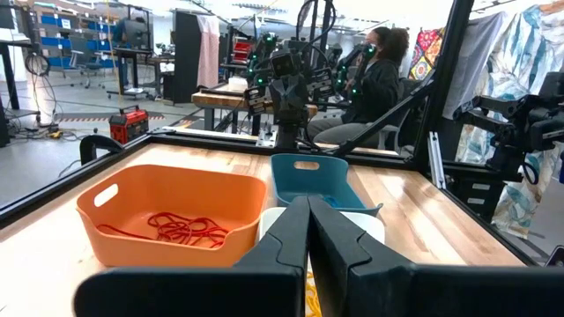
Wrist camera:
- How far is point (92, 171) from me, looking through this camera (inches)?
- 21.5 inches
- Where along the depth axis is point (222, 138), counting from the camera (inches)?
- 32.8 inches
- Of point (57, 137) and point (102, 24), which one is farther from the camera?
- point (102, 24)
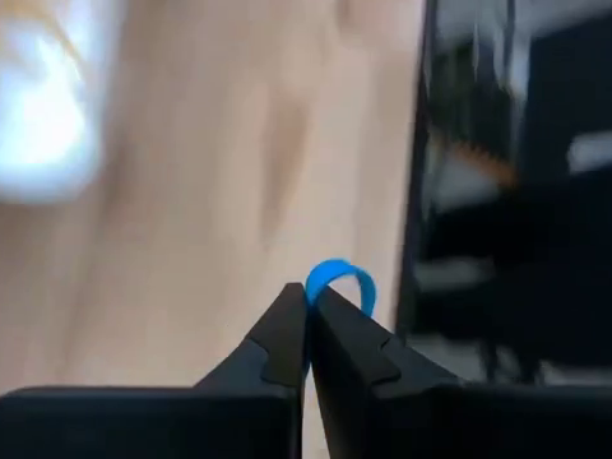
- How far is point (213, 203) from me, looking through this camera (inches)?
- 9.6 inches
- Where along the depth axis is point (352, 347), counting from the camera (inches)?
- 2.8 inches
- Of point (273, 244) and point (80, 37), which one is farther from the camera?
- point (273, 244)
